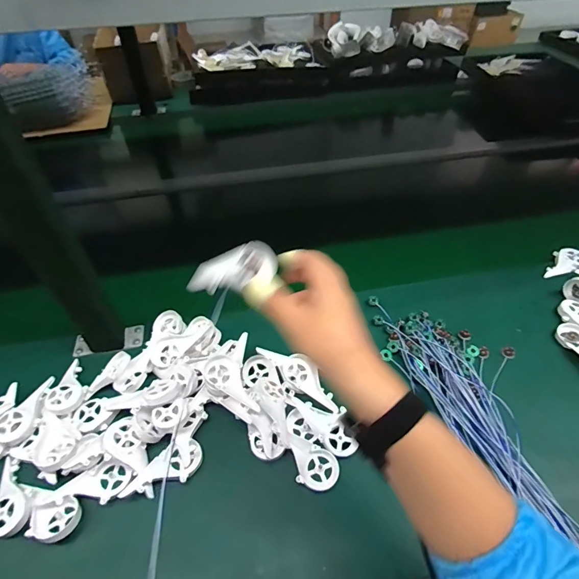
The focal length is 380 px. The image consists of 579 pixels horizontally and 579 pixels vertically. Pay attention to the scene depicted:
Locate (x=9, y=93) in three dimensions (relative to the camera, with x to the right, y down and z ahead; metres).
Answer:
(-0.791, -0.553, 1.076)

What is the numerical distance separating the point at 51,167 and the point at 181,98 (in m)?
0.481

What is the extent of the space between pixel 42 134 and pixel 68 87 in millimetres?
161

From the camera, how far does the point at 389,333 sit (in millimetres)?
573

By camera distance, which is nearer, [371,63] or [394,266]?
[394,266]

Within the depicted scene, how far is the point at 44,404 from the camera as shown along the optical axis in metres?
0.483

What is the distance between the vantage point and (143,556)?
1.292 ft

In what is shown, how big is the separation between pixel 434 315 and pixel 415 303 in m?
0.035

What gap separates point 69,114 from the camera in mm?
1106

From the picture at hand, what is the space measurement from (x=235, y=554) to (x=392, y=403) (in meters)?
0.255

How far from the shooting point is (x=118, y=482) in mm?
440

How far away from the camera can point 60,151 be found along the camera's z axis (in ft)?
3.870

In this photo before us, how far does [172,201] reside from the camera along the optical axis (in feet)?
4.744

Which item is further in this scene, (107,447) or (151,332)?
(151,332)

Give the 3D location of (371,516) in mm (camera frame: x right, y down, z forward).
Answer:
(91, 250, 419)

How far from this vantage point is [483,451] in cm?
45.3

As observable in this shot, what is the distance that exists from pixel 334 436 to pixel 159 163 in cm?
117.2

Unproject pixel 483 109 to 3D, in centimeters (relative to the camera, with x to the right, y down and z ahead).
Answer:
(68.9, -64.0, 135.5)

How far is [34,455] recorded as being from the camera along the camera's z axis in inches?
17.44

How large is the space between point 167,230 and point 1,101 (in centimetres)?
61.9

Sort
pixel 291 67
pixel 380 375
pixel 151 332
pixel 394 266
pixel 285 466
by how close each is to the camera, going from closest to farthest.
1. pixel 380 375
2. pixel 285 466
3. pixel 151 332
4. pixel 394 266
5. pixel 291 67

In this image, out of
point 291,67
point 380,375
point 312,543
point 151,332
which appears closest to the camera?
point 380,375
